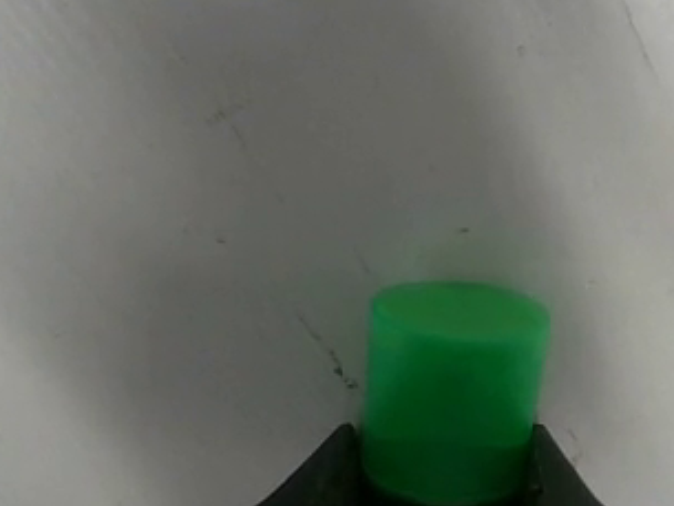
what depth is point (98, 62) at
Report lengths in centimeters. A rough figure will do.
Its depth is about 12 centimeters.

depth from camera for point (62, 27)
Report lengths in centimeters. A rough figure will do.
It's 12 centimeters away.

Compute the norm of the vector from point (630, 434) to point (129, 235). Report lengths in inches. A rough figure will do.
Roughly 3 inches.

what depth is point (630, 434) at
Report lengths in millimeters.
141 millimeters.

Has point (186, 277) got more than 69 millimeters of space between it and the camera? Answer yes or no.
Yes

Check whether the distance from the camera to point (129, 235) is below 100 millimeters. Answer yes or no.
No

